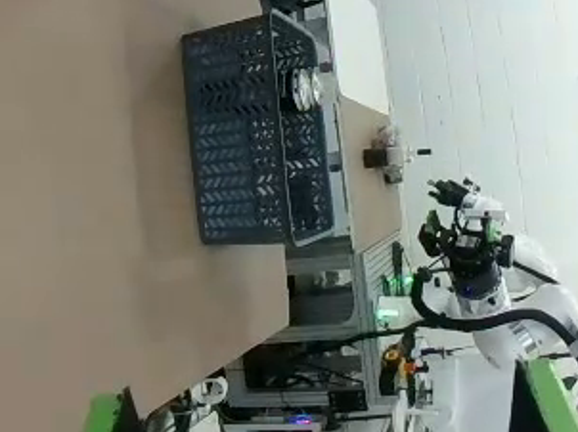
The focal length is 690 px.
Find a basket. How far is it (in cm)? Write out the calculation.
Position in the image: (261, 169)
Edge pixels: (246, 22), (268, 241)
Span in pixels = sqrt((268 - 246)^2 + (241 - 22)^2) = 220 px
Physical span ≈ 27.4 cm
Depth = focal length * physical span / span in pixels = 690 * 27.4 / 220 = 85.9 cm
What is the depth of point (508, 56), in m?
4.08
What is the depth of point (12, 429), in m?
0.49
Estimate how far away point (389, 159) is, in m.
3.37
